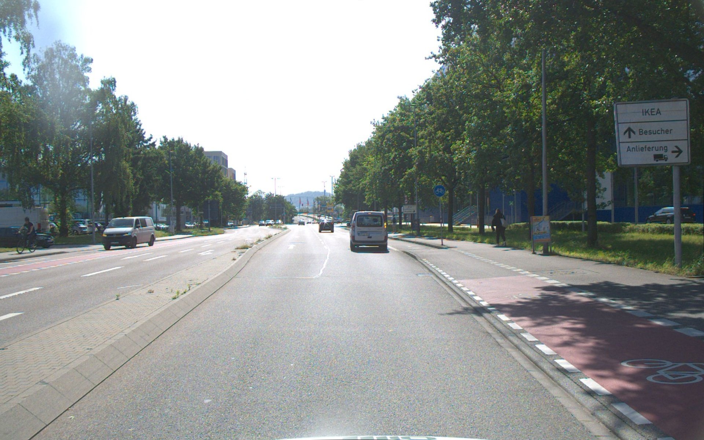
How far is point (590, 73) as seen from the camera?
48.7 feet

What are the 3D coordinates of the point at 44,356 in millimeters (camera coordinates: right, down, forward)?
(-3016, 1280, 5694)

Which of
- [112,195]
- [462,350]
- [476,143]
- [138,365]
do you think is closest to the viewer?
[138,365]

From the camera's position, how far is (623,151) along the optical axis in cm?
1318

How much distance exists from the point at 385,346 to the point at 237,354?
173cm

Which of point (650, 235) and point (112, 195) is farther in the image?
point (112, 195)

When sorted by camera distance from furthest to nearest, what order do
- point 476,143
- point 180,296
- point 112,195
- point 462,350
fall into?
point 112,195, point 476,143, point 180,296, point 462,350

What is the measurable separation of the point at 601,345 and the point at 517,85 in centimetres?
2122

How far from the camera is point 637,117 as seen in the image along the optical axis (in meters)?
13.2

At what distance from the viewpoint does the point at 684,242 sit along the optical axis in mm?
25766

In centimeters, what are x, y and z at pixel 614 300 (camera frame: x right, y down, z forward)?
(423, 132, 976)

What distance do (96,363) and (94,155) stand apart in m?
47.2

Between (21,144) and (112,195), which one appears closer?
(21,144)

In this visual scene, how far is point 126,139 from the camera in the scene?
5398 cm

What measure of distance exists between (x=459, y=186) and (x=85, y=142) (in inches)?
1211

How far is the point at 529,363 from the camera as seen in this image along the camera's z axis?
6.21m

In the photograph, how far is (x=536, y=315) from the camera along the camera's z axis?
354 inches

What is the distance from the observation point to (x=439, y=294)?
38.9 feet

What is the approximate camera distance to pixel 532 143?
28.3 meters

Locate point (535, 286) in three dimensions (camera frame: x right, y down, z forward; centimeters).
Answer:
(360, 136, 1198)

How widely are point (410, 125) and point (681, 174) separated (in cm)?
3028

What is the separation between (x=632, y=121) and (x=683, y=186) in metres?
15.9

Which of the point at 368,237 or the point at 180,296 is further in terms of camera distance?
the point at 368,237
